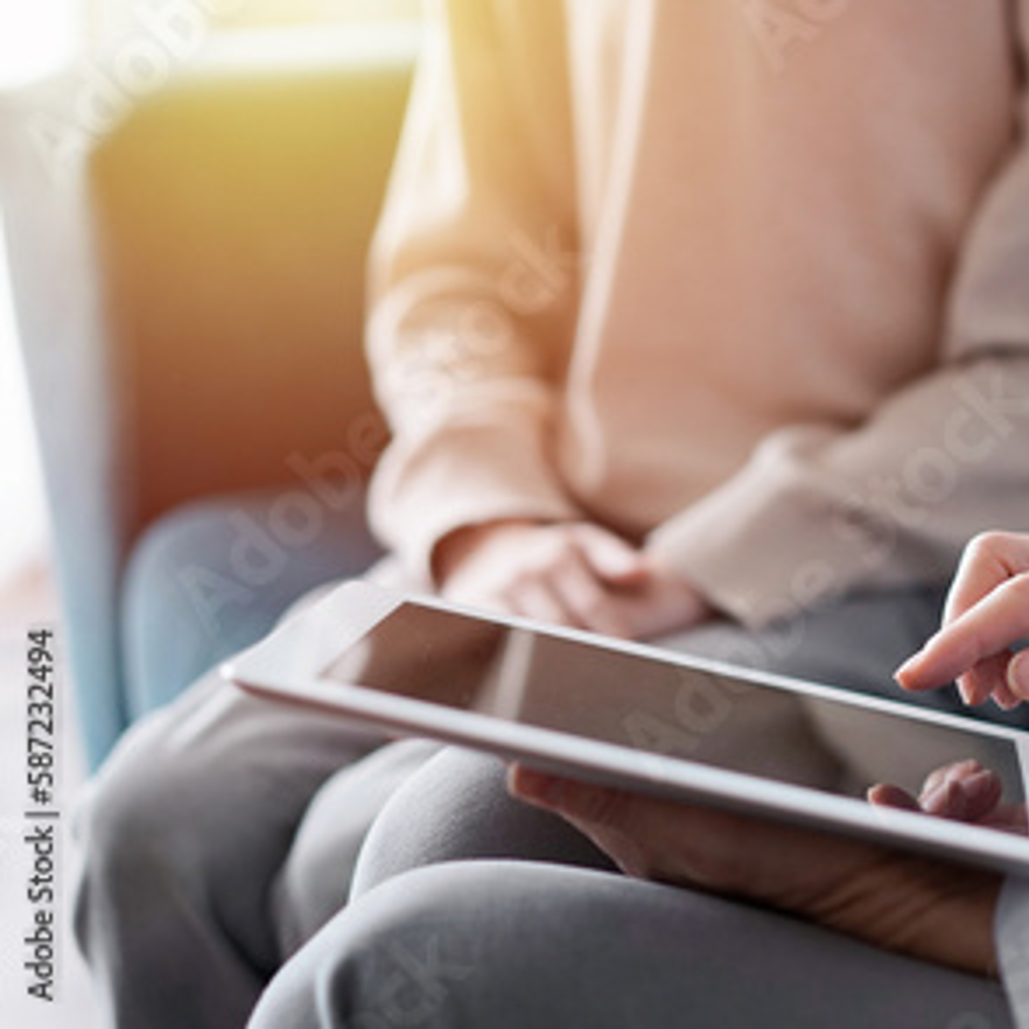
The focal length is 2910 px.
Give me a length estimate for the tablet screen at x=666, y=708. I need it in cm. 18.4
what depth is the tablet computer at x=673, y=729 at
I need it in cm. 75.8
